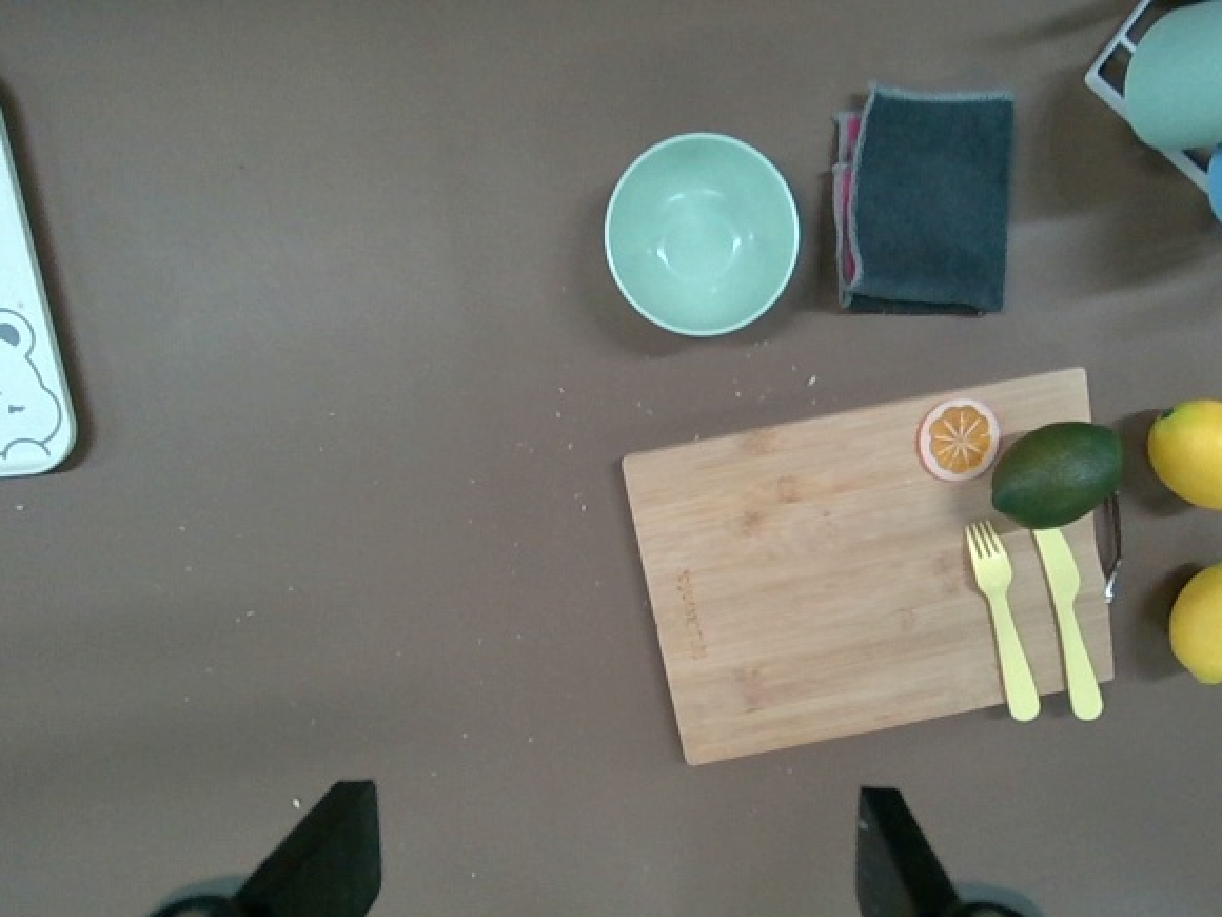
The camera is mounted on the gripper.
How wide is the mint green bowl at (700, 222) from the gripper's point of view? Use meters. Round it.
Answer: About 0.12 meters, judging by the image.
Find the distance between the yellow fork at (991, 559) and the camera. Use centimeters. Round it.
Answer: Close to 57 centimeters.
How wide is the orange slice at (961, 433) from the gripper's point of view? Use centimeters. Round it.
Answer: Roughly 6 centimeters.
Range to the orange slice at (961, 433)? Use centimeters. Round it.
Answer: Estimated at 56 centimeters.
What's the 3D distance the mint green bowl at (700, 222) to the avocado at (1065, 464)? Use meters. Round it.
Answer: That's roughly 0.28 meters.
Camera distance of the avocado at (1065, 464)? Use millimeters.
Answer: 513 millimeters, roughly.
